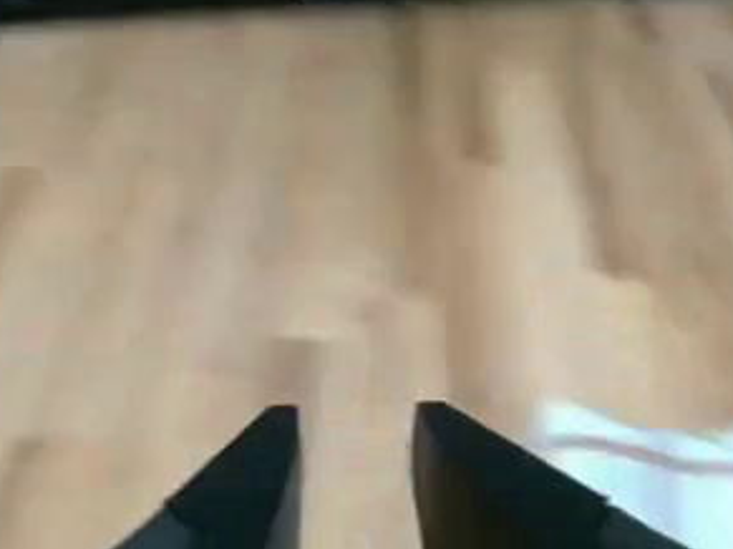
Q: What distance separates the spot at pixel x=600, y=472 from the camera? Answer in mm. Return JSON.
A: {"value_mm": 390}
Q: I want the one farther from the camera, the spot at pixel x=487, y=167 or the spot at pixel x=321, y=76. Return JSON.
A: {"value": "spot at pixel x=321, y=76"}
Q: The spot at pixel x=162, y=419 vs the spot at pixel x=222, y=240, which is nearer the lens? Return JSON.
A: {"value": "spot at pixel x=162, y=419"}
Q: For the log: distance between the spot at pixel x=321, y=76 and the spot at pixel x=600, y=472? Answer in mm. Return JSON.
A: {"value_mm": 398}
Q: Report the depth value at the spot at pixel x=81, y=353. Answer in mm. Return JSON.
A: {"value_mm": 453}
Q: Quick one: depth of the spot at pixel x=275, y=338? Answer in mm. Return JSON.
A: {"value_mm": 457}
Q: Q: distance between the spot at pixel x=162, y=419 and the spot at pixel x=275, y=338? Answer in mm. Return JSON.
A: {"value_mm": 79}
